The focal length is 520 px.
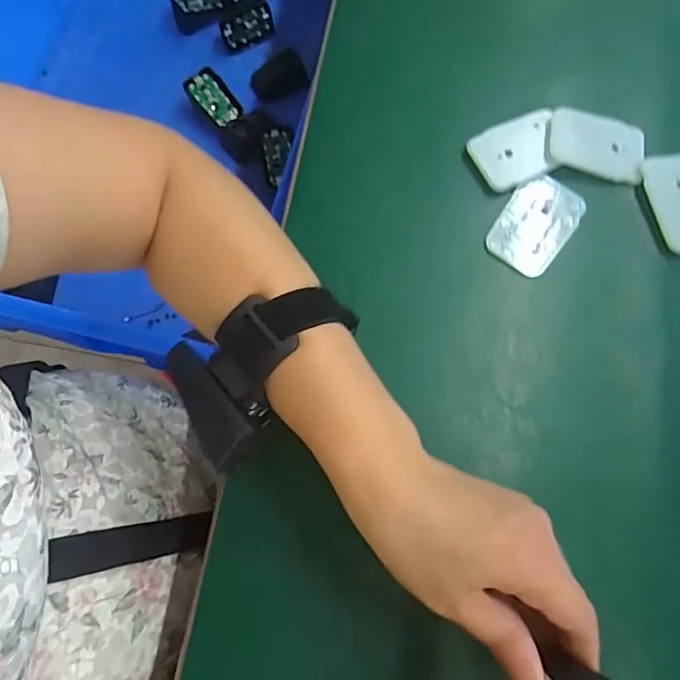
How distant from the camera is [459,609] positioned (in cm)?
21.9

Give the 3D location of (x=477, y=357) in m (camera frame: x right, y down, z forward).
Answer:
(0.086, 0.011, 0.327)

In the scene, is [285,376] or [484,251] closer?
[285,376]

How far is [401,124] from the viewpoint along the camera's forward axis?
59.3 cm

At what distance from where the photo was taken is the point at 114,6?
0.676 metres

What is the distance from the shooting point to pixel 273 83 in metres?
0.636

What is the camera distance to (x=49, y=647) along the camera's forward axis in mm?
275

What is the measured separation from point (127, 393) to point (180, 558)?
6.09 inches

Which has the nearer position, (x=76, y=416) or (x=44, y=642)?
(x=44, y=642)

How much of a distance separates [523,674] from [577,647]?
0.091ft

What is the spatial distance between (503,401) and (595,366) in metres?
0.061

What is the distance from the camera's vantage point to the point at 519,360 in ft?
1.057

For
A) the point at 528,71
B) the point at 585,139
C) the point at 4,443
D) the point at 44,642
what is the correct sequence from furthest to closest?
the point at 528,71
the point at 585,139
the point at 44,642
the point at 4,443

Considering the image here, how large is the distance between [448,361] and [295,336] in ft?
0.416

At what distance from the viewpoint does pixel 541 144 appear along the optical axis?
34.8cm

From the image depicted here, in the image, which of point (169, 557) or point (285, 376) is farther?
point (169, 557)

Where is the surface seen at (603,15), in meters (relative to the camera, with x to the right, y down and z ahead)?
(0.262, -0.322, 0.518)

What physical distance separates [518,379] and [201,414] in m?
0.188

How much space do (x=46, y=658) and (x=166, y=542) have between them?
87mm

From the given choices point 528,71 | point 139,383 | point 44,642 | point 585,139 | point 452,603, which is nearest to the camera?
point 452,603

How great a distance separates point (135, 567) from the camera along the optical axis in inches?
12.66

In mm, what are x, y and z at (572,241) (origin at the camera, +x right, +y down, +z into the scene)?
(152, -64, 340)

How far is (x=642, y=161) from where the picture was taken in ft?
1.136
